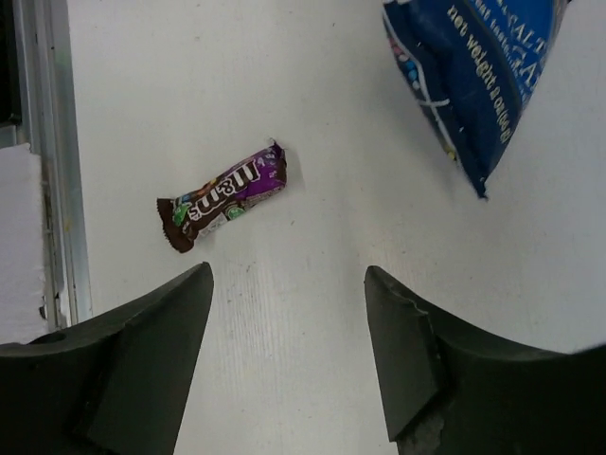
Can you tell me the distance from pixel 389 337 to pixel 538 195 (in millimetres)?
270

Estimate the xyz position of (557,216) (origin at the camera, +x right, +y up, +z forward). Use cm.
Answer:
(21.1, 1.4, 30.6)

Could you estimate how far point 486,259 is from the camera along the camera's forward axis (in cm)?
31.0

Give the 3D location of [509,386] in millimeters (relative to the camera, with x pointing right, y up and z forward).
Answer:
(27, -20, 48)

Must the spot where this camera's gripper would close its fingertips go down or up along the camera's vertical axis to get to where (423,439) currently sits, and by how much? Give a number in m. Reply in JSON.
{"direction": "down", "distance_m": 0.028}

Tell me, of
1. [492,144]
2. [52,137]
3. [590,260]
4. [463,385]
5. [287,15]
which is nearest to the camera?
[463,385]

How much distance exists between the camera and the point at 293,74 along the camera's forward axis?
0.344 meters

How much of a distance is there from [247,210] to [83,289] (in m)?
0.178

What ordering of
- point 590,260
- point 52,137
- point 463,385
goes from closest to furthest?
point 463,385
point 590,260
point 52,137

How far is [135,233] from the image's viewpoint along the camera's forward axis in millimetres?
349

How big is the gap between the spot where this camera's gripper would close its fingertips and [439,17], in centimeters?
16.2

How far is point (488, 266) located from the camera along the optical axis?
1.014 feet

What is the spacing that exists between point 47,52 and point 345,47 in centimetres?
31.4

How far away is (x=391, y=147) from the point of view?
327 mm

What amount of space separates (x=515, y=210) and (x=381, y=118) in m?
0.139

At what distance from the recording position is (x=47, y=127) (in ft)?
1.239

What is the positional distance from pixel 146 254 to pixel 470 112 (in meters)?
0.292

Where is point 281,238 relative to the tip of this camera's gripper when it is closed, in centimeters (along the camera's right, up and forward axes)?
(-1.3, 1.2, 18.2)

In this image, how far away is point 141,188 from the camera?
0.352 metres

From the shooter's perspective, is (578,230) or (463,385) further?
(578,230)

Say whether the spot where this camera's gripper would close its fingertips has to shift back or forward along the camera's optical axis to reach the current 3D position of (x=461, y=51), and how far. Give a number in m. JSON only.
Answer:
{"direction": "forward", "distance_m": 0.056}

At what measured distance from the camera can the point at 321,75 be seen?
34.0 cm

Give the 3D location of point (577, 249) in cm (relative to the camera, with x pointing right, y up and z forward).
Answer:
(22.5, -1.4, 30.2)

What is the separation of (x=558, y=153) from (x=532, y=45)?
0.139 metres

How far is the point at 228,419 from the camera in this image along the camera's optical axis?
0.324 m

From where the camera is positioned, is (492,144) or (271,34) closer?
(492,144)
